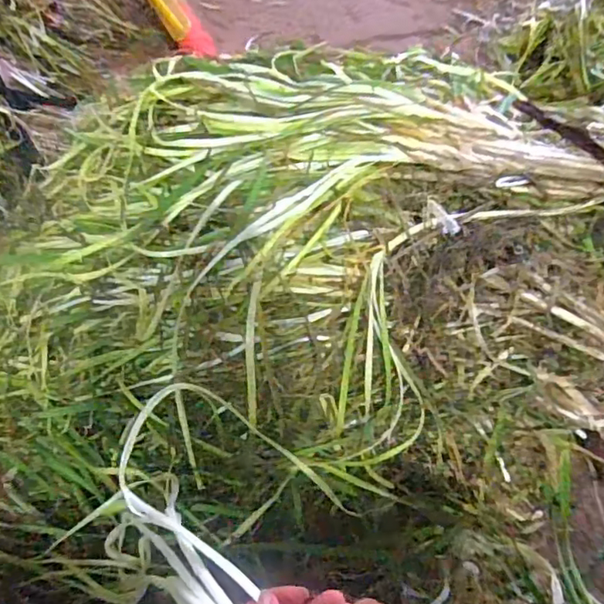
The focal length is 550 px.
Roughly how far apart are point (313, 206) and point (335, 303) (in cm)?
10.1

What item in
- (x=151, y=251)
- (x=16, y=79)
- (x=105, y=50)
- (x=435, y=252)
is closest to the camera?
(x=435, y=252)

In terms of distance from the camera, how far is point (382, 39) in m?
1.283

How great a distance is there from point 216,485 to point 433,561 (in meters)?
0.256

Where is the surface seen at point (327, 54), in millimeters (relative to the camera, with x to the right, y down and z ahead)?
(27, -297, 708)

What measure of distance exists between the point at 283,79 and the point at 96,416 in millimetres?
457

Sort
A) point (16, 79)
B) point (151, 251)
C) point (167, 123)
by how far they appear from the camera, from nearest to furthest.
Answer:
point (151, 251) < point (167, 123) < point (16, 79)

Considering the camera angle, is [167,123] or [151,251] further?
[167,123]

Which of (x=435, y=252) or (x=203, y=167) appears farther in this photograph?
(x=203, y=167)

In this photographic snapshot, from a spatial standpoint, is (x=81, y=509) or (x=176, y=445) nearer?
(x=176, y=445)

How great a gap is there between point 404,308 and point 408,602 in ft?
1.034

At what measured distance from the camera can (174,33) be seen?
1.154m

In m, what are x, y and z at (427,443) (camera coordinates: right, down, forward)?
(0.138, 0.163, 0.619)

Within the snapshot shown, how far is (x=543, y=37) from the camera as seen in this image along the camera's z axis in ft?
3.712

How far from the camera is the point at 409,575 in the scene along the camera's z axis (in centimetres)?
59.0

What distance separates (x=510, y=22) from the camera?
1.266 m

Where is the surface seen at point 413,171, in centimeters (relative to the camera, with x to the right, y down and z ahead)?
(10.8, -12.6, 57.2)

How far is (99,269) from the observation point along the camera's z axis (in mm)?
618

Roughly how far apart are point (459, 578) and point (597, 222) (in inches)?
15.70

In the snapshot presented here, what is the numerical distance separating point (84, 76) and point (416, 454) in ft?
3.551

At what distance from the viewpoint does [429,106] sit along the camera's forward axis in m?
0.602

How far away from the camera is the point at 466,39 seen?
1.270 meters

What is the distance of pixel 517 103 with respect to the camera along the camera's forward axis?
0.678 m
